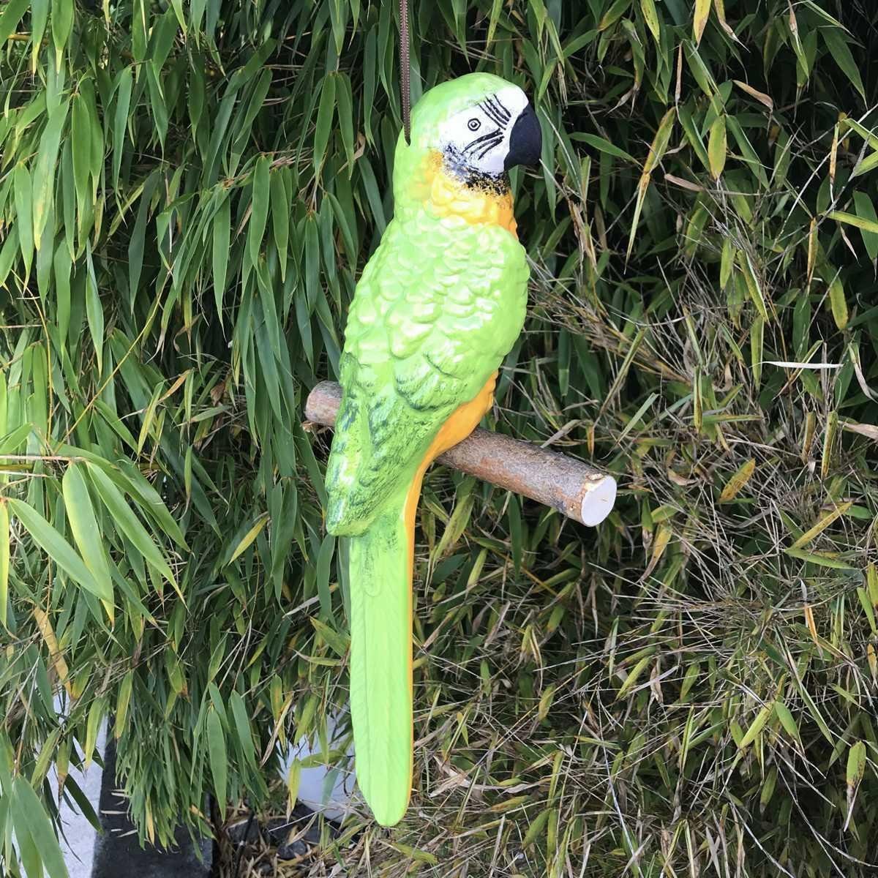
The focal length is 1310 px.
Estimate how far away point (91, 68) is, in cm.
89.2
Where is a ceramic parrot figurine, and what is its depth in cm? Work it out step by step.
Location: (421, 383)
Edges: (379, 821), (479, 73)
Size in the image = sqrt((479 - 379)^2 + (821 - 73)^2) = 755 px
Actual size: about 41.0 cm
Distance from the camera = focal length * actual size / size in the image = 1310 * 41.0 / 755 = 71.1 cm
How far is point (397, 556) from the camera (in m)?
0.723
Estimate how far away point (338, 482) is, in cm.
72.3
